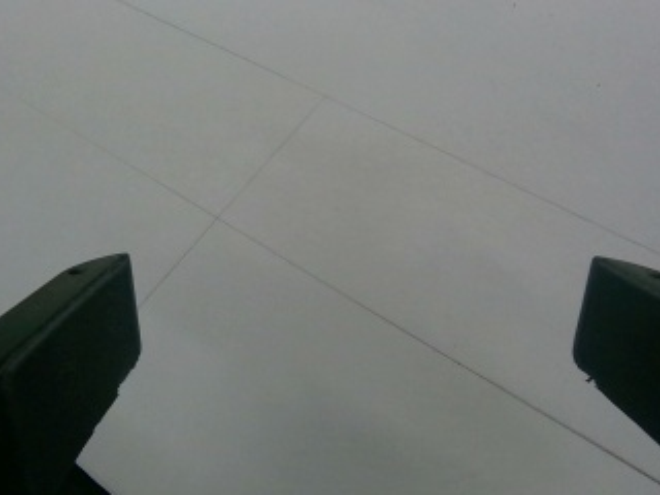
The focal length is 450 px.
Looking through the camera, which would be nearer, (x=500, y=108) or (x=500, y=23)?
(x=500, y=108)

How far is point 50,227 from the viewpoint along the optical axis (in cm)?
20.4

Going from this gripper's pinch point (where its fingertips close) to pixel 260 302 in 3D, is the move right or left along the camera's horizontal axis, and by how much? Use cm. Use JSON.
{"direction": "left", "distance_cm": 3.4}

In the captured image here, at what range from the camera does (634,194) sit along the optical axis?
0.219 metres

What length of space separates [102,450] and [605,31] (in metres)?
0.341

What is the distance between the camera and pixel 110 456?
0.531 feet

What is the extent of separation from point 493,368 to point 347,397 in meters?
0.059

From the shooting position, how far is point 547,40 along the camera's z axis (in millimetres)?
268

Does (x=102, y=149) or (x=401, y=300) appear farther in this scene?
(x=102, y=149)

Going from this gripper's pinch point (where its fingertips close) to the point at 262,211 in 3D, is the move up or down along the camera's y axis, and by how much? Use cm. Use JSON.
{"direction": "up", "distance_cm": 2.3}

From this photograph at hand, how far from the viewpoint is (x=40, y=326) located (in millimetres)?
60

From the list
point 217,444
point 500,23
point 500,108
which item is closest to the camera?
point 217,444

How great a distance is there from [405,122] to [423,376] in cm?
13.1

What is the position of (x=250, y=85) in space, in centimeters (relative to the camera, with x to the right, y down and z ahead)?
(-4.4, -9.0, 24.7)

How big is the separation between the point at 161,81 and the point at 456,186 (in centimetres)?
17.1

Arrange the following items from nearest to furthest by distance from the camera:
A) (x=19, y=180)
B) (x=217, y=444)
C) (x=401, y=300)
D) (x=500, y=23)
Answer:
(x=217, y=444) < (x=401, y=300) < (x=19, y=180) < (x=500, y=23)

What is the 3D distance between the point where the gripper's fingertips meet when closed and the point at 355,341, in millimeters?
78

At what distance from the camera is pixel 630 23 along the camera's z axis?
27.6cm

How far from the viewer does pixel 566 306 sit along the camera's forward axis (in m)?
0.192

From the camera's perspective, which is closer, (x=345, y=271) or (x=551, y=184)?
(x=345, y=271)

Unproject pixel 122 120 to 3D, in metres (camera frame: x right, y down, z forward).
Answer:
(-0.111, -0.068, 0.234)

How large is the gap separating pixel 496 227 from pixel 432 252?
33 mm

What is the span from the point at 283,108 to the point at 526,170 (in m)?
0.128

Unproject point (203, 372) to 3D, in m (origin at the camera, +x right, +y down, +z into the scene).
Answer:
(-0.050, 0.050, 0.176)

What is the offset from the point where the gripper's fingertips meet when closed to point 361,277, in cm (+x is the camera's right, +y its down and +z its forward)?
(0.9, 0.7, 8.4)

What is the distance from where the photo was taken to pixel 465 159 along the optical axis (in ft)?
0.743

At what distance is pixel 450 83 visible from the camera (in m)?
0.251
